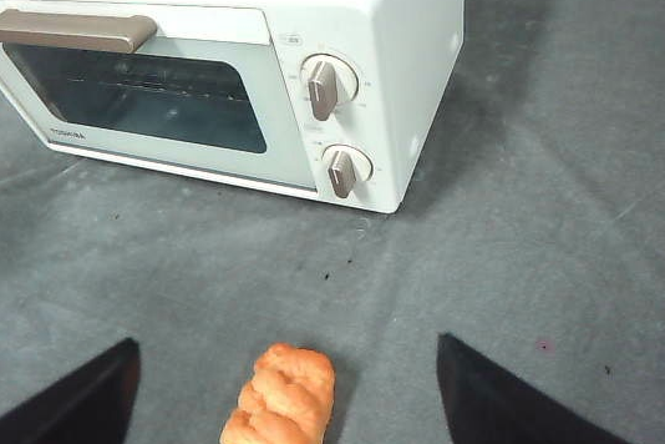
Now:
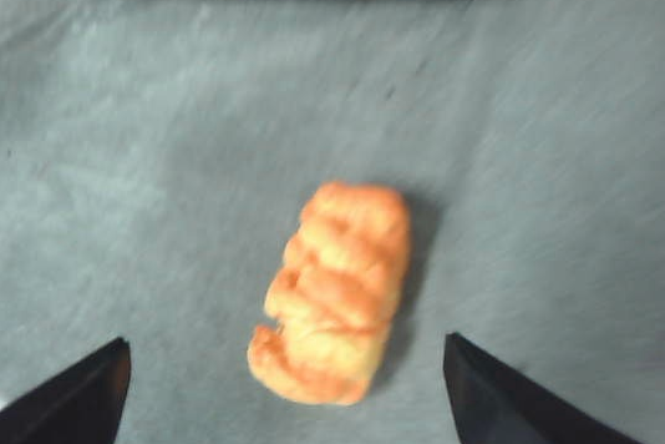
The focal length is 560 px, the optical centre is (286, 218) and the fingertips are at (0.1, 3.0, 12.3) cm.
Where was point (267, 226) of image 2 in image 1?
[222, 372]
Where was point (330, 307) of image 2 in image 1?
[273, 443]
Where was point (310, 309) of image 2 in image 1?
out of view
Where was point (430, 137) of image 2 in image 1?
[353, 315]
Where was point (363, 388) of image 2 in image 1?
out of view
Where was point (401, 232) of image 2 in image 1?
[329, 387]
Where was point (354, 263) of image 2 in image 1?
[294, 408]
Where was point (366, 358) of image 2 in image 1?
out of view
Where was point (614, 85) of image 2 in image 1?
[481, 292]
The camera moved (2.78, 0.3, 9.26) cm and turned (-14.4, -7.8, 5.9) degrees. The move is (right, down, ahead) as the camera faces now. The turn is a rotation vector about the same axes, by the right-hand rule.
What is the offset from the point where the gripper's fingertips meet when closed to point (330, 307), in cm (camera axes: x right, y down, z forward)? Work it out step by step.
Match in image 1: (273, 443)
Lens distortion: small
Without the rotation = (273, 443) rotated by (14.4, 7.8, -5.9) degrees = (363, 289)
Parallax in x = 363 - 330 = 33 px
Pixels from centre = 363 - 286 = 77 px
Depth = (focal length * move right - pixels from centre * move ahead) / parallax = (560 * 2.78 - 77 * 9.26) / 33 = (1556.8 - 713.02) / 33 = 843.78 / 33 = 25.6 cm
Right of the camera = (x - centre x) * depth / focal length = (330 - 286) * 25.6 / 560 = 2.0 cm
Down from the camera = (y - centre y) * depth / focal length = (307 - 218) * 25.6 / 560 = 4.1 cm
From the fingertips = (right, down, depth) - fingertips = (2.0, 4.1, 25.6) - (0.1, 3.0, 12.3) = (1.9, 1.1, 13.3) cm
Would closing now pinch that exact spot? no
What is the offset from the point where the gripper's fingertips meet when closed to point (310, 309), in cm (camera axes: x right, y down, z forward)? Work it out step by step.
Match in image 1: out of view, so can't triangulate
Depth by eye ≈ 25.2 cm
Right of the camera = (x - centre x) * depth / focal length = (310 - 286) * 25.2 / 560 = 1.1 cm
Down from the camera = (y - centre y) * depth / focal length = (309 - 218) * 25.2 / 560 = 4.1 cm
From the fingertips = (right, down, depth) - fingertips = (1.1, 4.1, 25.2) - (0.1, 3.0, 12.3) = (1.0, 1.1, 12.9) cm
Would closing now pinch that exact spot? no
